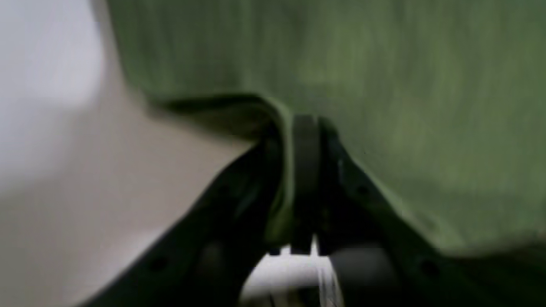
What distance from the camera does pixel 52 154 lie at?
0.131m

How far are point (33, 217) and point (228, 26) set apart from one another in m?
0.107

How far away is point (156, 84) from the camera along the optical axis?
0.129 metres

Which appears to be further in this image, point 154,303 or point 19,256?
point 19,256

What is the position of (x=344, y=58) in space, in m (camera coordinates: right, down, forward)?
(0.032, -0.042, 0.140)

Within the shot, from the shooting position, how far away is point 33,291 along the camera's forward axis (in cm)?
13.1

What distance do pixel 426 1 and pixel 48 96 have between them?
168 mm

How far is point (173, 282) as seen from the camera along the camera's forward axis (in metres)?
0.058

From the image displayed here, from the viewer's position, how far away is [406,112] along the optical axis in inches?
5.79

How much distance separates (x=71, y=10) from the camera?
0.129m

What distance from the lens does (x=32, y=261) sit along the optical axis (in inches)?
5.14

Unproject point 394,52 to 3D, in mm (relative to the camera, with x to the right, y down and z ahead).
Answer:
(56, -46, 144)

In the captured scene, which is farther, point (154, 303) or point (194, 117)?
point (194, 117)

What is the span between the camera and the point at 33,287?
13.1cm

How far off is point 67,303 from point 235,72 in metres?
0.115

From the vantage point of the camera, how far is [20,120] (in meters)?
0.128

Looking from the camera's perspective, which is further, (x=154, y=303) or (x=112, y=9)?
(x=112, y=9)

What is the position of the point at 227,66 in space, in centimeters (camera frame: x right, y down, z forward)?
(-1.8, -3.5, 13.1)

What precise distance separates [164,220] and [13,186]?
0.057m

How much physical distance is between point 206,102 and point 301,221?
6.1cm
